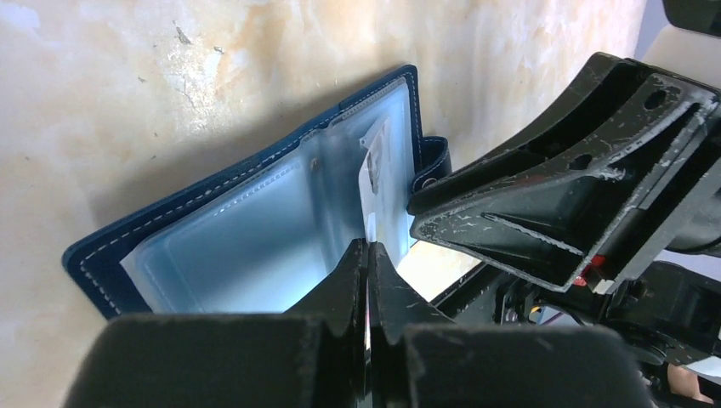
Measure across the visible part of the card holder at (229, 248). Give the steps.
Real span ≈ 16.3 cm
Opposite edges: (123, 313), (445, 140)
Span in pixels = √((445 − 123)² + (313 − 140)²) = 366 px
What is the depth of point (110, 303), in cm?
11.1
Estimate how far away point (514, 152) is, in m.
0.18
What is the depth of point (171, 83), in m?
0.11
